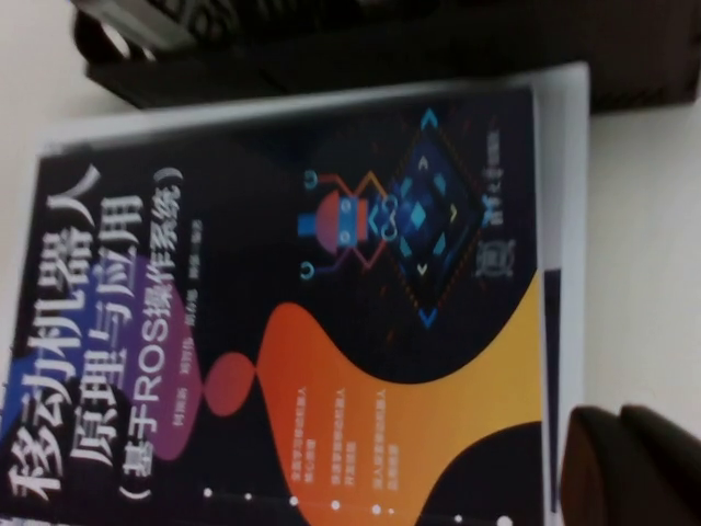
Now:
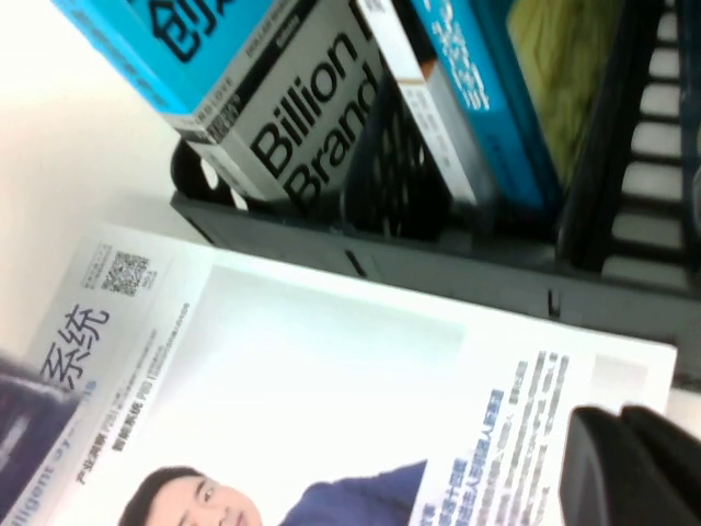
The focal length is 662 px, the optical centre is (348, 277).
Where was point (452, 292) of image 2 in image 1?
[367, 80]
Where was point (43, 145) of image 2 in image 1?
out of view
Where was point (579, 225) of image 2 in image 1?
out of view
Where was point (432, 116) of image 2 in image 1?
out of view
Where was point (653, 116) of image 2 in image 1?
out of view
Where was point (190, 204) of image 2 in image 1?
[102, 69]
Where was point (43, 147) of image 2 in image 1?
out of view
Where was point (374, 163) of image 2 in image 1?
out of view
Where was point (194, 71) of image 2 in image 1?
out of view
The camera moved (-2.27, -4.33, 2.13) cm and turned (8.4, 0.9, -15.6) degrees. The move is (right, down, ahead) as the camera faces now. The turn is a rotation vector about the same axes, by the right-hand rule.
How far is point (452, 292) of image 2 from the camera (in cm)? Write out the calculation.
In image 1: (367, 80)
Lens distortion: small
With the camera's turn undone = (367, 80) rotated by (-8.4, -0.9, 15.6) degrees = (394, 191)
Disparity in y = 191 - 292 = -101 px
Pixels from centre = 191 - 277 = -86 px
Depth = (focal length · move down - pixels from centre · move ahead) / disparity = (662 · (-4.33) - (-86) · 2.13) / (-101) = (-2866.46 - (-183.18)) / (-101) = -2683.28 / (-101) = 26.6 cm
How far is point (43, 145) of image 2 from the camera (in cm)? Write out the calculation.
In image 1: out of view, so can't triangulate
Estimated depth ≈ 44.8 cm
